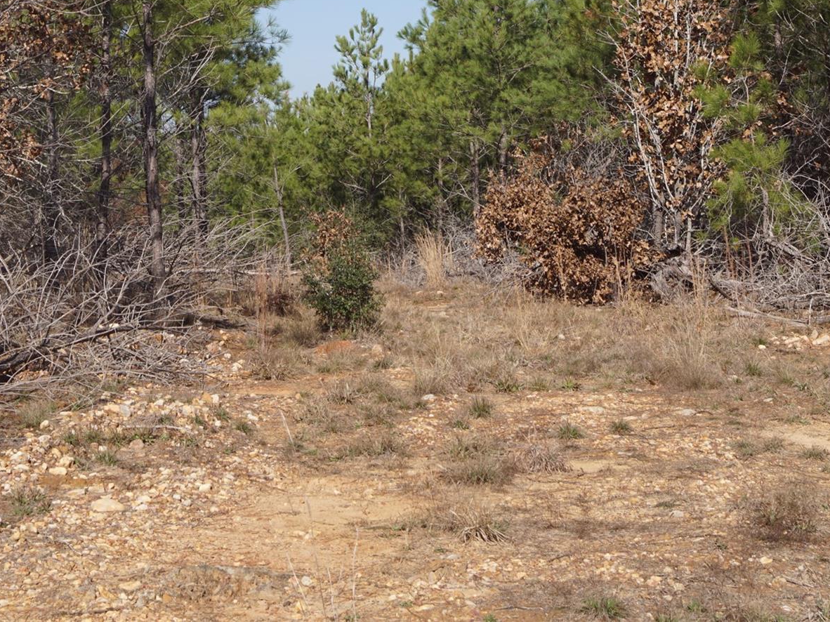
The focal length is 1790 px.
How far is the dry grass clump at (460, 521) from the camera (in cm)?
760.0
